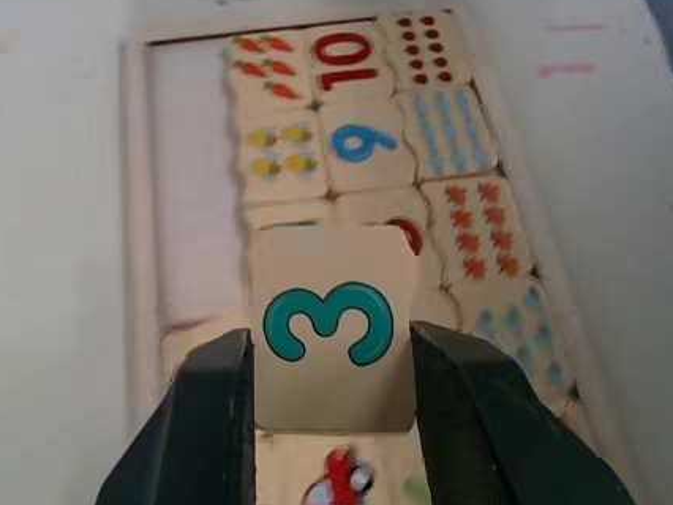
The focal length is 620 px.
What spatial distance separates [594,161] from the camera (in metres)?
0.218

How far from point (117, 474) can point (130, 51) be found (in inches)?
7.63

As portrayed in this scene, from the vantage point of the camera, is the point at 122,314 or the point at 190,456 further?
the point at 122,314

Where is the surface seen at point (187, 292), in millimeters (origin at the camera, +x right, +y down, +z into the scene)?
(-44, 12, 181)

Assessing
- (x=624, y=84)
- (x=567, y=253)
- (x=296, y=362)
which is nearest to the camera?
(x=296, y=362)

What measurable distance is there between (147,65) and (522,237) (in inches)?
5.58

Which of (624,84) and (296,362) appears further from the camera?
(624,84)

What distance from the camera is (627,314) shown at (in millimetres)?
193

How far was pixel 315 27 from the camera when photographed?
0.232 metres

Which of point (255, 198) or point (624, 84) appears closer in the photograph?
point (255, 198)

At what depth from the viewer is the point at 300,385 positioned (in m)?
0.095

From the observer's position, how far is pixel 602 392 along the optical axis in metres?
0.181

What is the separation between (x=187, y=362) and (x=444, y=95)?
0.533 feet

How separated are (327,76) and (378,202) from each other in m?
0.053

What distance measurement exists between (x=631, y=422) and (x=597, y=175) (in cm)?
8.1

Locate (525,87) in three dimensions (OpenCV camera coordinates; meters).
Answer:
(0.066, -0.058, 0.230)

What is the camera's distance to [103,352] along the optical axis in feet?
0.571

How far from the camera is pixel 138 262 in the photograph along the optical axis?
0.185 metres

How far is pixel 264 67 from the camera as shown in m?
0.220

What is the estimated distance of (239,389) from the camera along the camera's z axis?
78 millimetres

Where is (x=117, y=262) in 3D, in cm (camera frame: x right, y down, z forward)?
(-6.8, 0.3, 18.7)

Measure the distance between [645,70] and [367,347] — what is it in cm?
19.3

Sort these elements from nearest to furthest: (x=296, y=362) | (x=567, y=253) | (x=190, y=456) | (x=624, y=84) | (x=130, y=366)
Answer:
(x=190, y=456)
(x=296, y=362)
(x=130, y=366)
(x=567, y=253)
(x=624, y=84)
